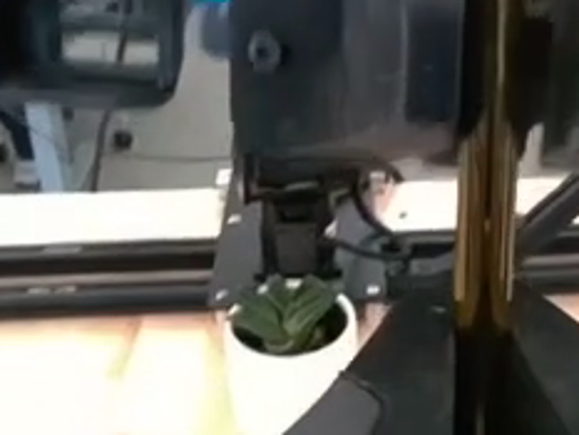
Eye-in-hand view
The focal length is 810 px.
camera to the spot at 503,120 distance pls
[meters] 0.087 m
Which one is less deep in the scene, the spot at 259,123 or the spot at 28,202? the spot at 259,123
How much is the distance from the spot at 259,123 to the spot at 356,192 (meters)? 0.504 m
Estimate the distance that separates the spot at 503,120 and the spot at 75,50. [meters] 0.104 m
